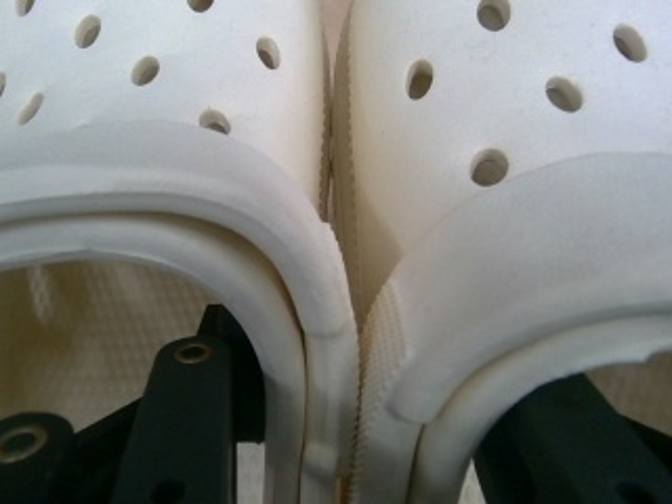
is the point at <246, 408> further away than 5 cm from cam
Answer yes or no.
Yes.
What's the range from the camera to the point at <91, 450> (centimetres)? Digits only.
5.8
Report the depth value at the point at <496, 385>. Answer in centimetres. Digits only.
6.2
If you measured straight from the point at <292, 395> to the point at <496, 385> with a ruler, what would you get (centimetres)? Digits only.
3.1
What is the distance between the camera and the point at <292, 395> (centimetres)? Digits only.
7.4
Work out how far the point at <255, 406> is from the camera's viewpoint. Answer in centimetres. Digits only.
7.7
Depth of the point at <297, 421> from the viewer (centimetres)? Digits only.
7.6
